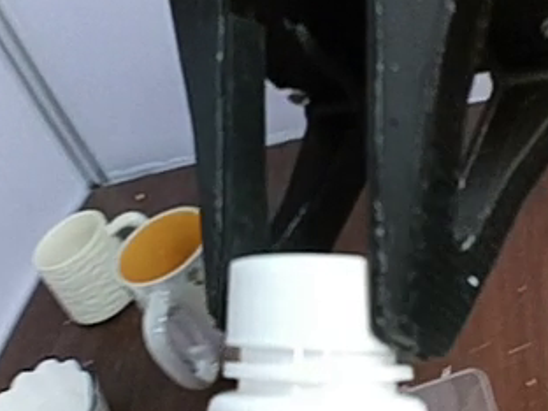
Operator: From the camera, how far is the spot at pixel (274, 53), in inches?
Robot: 4.8
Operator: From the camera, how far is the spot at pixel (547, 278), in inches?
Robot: 17.1
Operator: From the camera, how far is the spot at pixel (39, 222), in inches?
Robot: 31.8
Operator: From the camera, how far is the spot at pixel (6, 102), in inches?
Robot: 31.0
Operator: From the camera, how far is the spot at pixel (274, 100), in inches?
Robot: 31.1
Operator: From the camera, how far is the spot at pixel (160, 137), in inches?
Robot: 34.3
